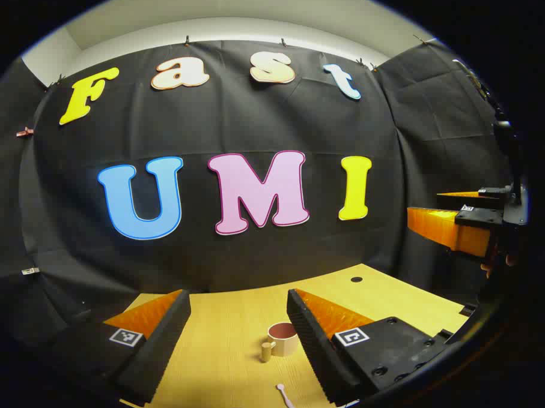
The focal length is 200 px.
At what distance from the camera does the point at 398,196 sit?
87.6 centimetres

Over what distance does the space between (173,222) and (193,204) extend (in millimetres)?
99

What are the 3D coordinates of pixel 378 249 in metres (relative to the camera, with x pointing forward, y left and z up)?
(0.877, -0.569, -0.260)

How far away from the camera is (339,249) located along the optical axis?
0.81 metres

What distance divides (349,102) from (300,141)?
406 millimetres

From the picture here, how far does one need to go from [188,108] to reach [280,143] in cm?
37.9

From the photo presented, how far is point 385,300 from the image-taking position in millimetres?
525

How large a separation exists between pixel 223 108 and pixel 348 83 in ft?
2.24

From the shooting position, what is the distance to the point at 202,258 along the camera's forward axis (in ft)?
2.15

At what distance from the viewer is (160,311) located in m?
0.09

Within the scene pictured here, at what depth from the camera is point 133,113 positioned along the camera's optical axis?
1.682 ft

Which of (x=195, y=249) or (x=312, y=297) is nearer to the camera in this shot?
(x=312, y=297)

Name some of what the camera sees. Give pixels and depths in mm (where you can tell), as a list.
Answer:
- cup (283, 339): 327 mm
- wooden bench (222, 347): 380 mm
- white toothbrush (288, 402)

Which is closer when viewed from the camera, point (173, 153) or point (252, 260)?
point (173, 153)

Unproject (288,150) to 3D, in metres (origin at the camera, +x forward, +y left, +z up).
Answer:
(0.695, -0.064, 0.227)

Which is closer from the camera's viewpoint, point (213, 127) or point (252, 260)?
point (213, 127)

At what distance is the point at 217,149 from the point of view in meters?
0.63

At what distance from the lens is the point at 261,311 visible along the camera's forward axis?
1.897 ft
